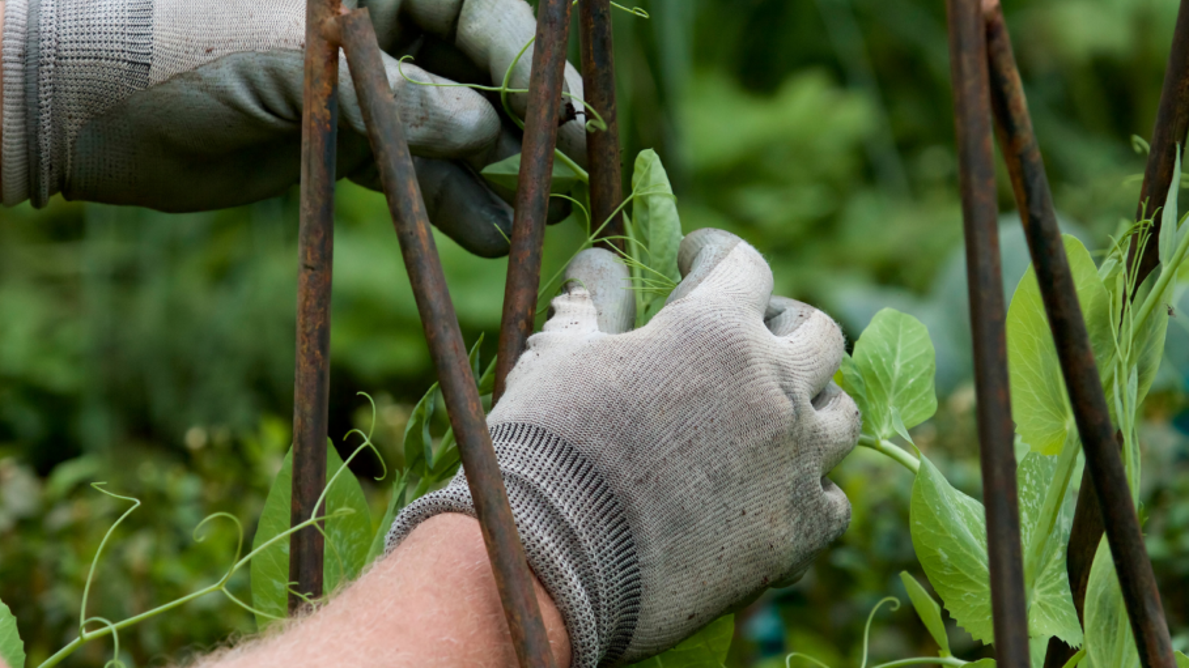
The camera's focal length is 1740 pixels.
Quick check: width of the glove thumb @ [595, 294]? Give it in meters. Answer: 0.028
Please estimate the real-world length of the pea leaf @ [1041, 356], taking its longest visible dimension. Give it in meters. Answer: 0.065
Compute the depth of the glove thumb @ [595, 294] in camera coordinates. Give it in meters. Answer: 0.610
